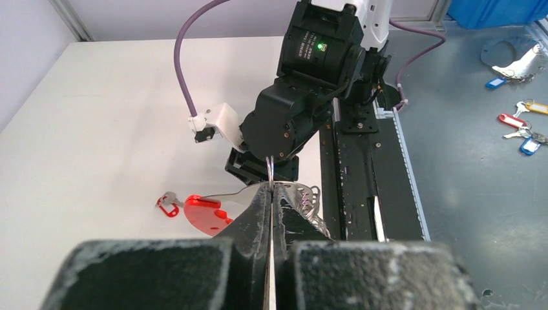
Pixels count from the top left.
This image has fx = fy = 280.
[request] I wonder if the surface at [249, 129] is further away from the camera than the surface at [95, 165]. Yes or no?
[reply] No.
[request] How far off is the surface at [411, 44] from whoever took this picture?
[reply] Its depth is about 69.6 cm.
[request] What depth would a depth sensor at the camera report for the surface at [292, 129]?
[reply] Close to 25.9 cm.
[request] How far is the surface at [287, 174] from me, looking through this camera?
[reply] I'd say 37.4 cm.
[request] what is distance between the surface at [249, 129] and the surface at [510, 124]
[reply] ~54.9 cm
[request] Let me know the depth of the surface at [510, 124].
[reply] The camera is 53.5 cm from the surface at [510, 124].
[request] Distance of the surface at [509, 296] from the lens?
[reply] Around 37.6 cm.
